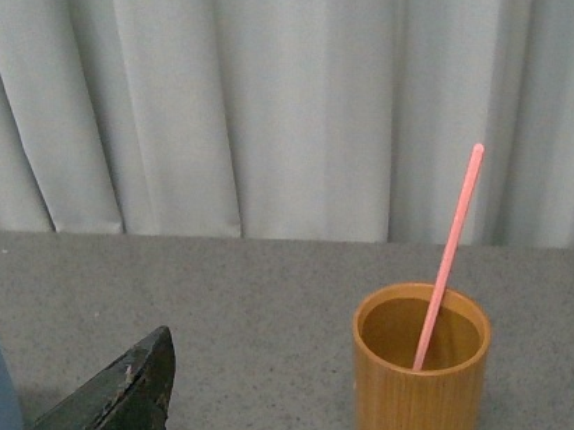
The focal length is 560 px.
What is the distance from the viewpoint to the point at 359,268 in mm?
596

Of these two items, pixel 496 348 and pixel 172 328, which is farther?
pixel 172 328

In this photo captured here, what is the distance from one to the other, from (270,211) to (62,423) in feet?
1.92

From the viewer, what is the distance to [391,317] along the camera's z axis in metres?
0.36

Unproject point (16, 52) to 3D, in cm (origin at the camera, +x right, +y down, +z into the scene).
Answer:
(-25.8, -15.6, 56.2)

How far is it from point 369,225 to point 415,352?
0.895ft

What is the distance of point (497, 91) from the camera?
0.54 meters

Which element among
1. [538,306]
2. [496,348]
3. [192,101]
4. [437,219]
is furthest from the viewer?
[437,219]

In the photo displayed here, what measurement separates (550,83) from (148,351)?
0.58m

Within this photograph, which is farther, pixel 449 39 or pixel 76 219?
pixel 76 219

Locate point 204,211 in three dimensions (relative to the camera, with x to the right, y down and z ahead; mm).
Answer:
(-92, -4, 649)

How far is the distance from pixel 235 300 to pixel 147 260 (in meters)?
0.13

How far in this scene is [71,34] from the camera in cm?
58.0

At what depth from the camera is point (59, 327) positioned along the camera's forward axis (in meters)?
0.55

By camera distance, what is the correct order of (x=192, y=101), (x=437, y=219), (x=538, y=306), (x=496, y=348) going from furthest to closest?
(x=437, y=219), (x=192, y=101), (x=538, y=306), (x=496, y=348)

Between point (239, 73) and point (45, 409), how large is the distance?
36.0 centimetres

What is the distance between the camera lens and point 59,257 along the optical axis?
2.116ft

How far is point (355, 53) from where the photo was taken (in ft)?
1.75

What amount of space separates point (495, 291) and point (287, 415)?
0.26m

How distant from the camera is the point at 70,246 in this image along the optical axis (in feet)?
2.17

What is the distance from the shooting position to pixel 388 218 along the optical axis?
64.9cm

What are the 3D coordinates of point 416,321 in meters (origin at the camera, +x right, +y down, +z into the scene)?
(0.088, 0.072, 0.368)
